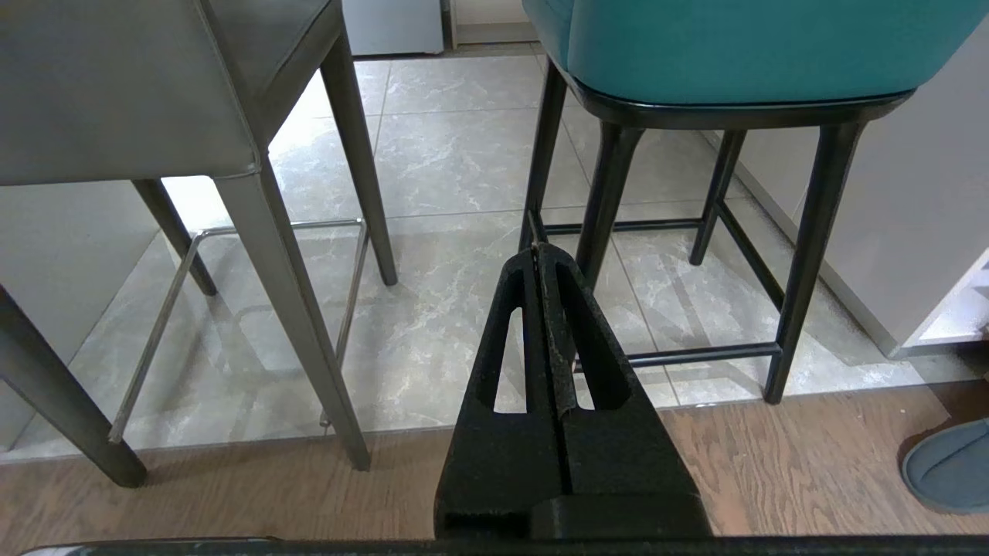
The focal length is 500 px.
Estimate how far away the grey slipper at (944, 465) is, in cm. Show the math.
True size ≈ 12.2 cm
Edges: (944, 429), (944, 512)
Apparent size = 512 - 429 = 83 px
Depth = focal length · true size / apparent size = 500 · 12.2 / 83 = 73.5 cm
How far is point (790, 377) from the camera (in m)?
0.920
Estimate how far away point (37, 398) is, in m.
0.611
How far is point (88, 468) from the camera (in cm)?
80.4
